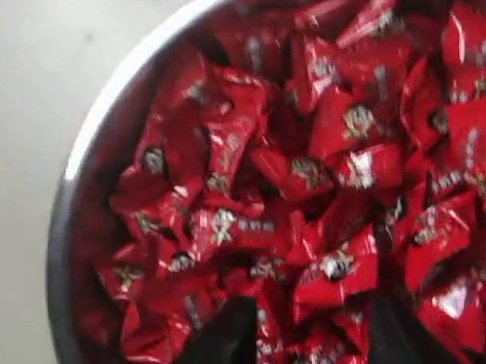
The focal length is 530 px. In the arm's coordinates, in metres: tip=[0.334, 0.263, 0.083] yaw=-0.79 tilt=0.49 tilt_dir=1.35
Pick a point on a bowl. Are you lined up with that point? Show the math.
Bowl: pixel (75, 203)
Spot straight below the gripper: (360, 297)
Error right in the picture ≈ -0.113 m
Error up in the picture ≈ 0.031 m
Picture right, in the arm's axes = (cos(yaw), sin(yaw)) = (cos(-0.79), sin(-0.79)) = (0.704, -0.710)
Picture up, in the arm's axes = (-sin(yaw), cos(yaw)) = (0.710, 0.704)
Move = error right · picture right + error up · picture up = -0.113 · (0.704, -0.710) + 0.031 · (0.710, 0.704) = (-0.058, 0.102) m
New position = tip + move = (0.334, 0.263) + (-0.058, 0.102) = (0.276, 0.365) m
Length of the move = √((-0.058)² + 0.102²) = 0.117 m
Lined up (within 0.02 m)? 0.117 ≥ 0.02, so no
